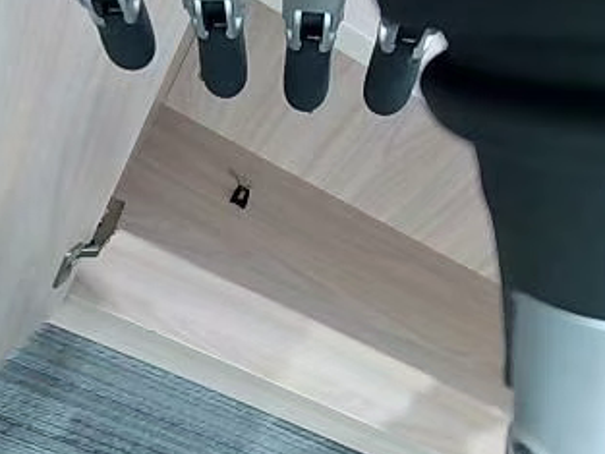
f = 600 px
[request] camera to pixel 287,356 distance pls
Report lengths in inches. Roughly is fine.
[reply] about 26 in
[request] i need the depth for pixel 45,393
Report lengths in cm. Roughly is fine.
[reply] about 56 cm
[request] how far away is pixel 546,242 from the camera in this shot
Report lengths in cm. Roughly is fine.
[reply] about 7 cm
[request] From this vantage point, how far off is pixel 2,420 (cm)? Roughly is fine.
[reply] about 53 cm
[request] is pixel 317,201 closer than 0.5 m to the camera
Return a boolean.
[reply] false
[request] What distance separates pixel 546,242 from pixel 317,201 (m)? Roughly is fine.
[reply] about 0.78 m
